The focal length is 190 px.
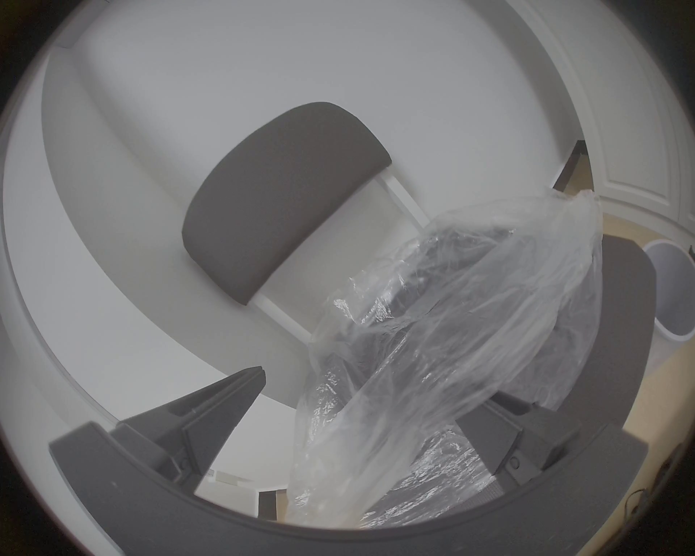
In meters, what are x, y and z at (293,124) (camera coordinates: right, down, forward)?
(-0.090, -0.260, 0.253)

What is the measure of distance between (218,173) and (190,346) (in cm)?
26.0

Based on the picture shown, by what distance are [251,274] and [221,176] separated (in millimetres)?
168

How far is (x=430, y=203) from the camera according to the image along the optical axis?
45.1 centimetres

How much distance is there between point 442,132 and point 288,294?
59.0cm

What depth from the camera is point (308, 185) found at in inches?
10.84

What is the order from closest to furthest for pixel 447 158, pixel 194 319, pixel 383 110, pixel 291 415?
pixel 194 319 < pixel 291 415 < pixel 383 110 < pixel 447 158

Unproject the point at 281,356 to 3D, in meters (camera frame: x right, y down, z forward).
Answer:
(-0.114, 0.136, 0.299)

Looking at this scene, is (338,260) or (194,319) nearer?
(194,319)

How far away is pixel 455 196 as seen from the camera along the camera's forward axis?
45.4 centimetres

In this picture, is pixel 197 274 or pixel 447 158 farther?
pixel 447 158

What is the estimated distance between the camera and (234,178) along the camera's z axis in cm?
24.4

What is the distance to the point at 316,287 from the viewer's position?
1.539 ft

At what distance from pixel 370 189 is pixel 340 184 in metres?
0.141

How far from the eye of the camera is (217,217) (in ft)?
0.809

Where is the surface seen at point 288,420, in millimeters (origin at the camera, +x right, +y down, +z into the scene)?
(-95, 228, 249)

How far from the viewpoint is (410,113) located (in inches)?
13.90

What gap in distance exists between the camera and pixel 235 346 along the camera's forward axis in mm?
238

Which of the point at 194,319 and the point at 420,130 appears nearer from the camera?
the point at 194,319

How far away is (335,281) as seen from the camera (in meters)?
0.474

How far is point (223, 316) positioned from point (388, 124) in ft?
1.727

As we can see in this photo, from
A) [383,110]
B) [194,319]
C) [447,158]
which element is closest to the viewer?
[194,319]

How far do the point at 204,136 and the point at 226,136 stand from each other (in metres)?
0.058
